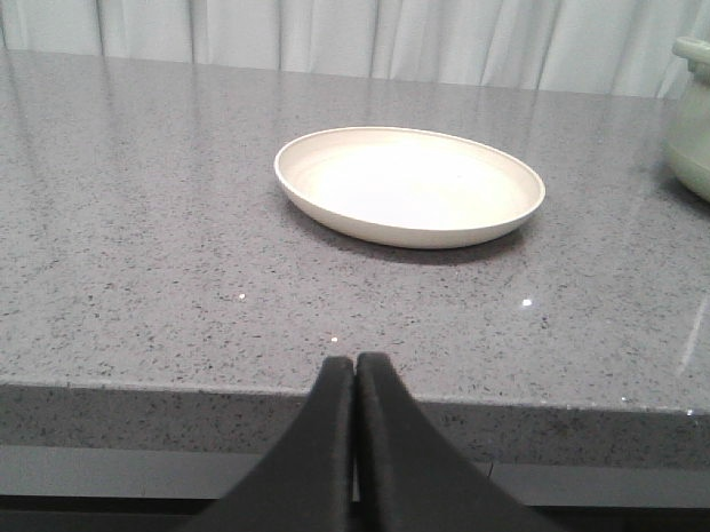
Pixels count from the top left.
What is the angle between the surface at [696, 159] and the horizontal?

88°

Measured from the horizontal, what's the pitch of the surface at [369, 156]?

15°

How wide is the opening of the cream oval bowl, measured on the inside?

7.5 in

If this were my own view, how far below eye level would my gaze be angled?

31°

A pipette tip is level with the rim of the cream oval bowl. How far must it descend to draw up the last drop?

0.9 in

